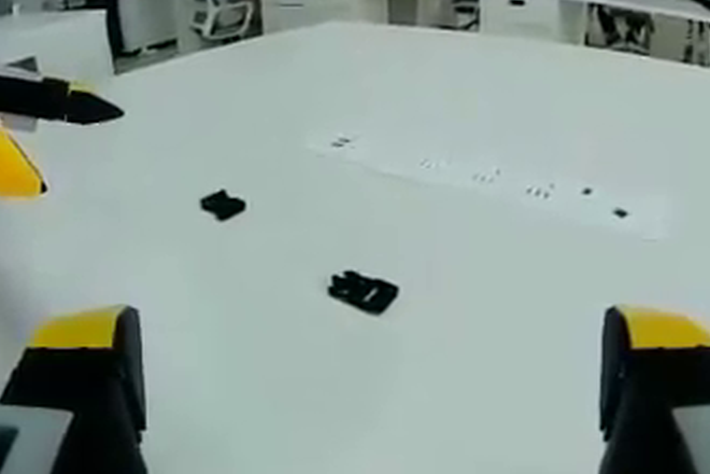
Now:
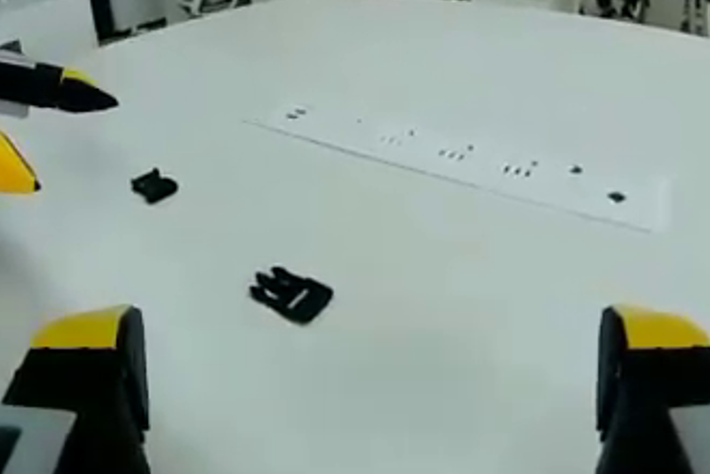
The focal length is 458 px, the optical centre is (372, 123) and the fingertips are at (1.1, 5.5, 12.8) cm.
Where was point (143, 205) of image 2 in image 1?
[211, 222]
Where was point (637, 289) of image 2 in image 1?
[643, 295]
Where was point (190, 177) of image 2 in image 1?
[254, 198]
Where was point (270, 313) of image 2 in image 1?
[322, 314]
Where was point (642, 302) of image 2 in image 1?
[646, 303]
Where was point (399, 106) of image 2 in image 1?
[423, 130]
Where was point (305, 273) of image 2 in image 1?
[369, 277]
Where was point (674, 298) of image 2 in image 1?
[678, 302]
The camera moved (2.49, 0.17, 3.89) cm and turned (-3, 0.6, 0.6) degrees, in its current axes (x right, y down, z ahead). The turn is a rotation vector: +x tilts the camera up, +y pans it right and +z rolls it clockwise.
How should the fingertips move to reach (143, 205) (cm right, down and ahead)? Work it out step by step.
Match in image 1: (211, 222)
Lens distortion: too large to triangulate
Estimated depth ~ 23.5 cm
Right of the camera ~ -13.1 cm
Down from the camera ~ 4.7 cm
From the fingertips = (right, down, depth) - fingertips = (-13.1, 4.7, 23.5) - (1.1, 5.5, 12.8) = (-14.2, -0.8, 10.7) cm
Between the fingers? no
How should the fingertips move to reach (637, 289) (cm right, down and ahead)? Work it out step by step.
Match in image 1: (643, 295)
Lens distortion: too large to triangulate
Estimated depth ~ 16.3 cm
Right of the camera ~ 11.4 cm
Down from the camera ~ 7.2 cm
From the fingertips = (right, down, depth) - fingertips = (11.4, 7.2, 16.3) - (1.1, 5.5, 12.8) = (10.3, 1.7, 3.5) cm
Between the fingers? no
